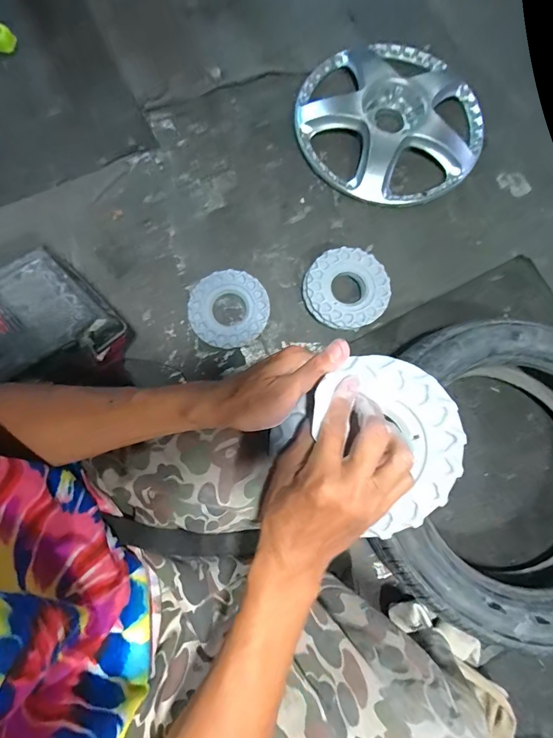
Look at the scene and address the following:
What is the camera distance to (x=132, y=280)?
0.848 m

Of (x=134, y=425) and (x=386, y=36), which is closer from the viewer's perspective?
(x=134, y=425)

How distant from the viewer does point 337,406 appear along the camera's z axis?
1.004 ft

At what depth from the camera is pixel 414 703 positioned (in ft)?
1.065

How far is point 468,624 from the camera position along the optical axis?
55.5 cm

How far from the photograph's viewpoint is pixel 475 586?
0.560 m

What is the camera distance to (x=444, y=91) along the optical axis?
2.969ft

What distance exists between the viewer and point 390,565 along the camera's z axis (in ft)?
1.962

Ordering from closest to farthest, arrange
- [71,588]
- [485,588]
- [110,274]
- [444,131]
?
[71,588] < [485,588] < [110,274] < [444,131]

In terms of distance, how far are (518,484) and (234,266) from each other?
2.367ft

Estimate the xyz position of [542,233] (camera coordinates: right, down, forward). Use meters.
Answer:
(0.616, -0.314, 0.897)

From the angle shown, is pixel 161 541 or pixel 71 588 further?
pixel 161 541

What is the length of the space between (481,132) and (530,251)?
0.306m

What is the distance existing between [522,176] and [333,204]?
0.457m

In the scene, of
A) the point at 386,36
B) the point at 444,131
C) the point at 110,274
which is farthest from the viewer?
the point at 386,36

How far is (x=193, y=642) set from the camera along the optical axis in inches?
15.21

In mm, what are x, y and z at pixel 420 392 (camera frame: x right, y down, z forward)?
(122, 20, 328)

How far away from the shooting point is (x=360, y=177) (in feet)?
2.826

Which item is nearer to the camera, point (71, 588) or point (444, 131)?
point (71, 588)

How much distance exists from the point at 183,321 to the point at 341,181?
0.480 metres

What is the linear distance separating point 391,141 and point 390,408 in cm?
77.5

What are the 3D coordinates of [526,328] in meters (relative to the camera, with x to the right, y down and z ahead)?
(0.427, -0.070, 0.662)

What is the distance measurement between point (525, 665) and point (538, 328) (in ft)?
1.921
